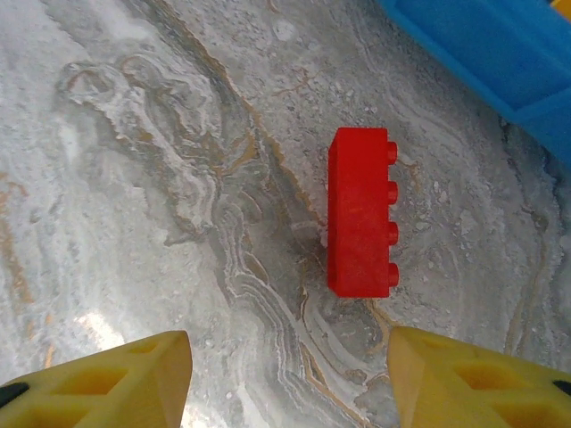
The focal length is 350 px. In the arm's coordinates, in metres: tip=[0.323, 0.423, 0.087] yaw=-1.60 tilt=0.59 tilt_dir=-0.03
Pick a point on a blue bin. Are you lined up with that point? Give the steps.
Blue bin: at (506, 46)
Going straight down, the gripper lands at: (290, 314)
Offset right in the picture: about 0.077 m
Offset up in the picture: about 0.096 m
Picture right, in the arm's axes = (cos(yaw), sin(yaw)) = (cos(-1.60), sin(-1.60)) = (-0.029, -1.000)
Picture up, in the arm's axes = (-sin(yaw), cos(yaw)) = (1.000, -0.029)
Move = offset right * picture right + offset up * picture up = 0.077 * (-0.029, -1.000) + 0.096 * (1.000, -0.029) = (0.094, -0.080) m
New position = tip + move = (0.323, 0.423) + (0.094, -0.080) = (0.417, 0.343) m
Length of the move = sqrt(0.094^2 + (-0.080)^2) = 0.123 m
Lined up (within 0.02 m)? 0.123 >= 0.02, so no
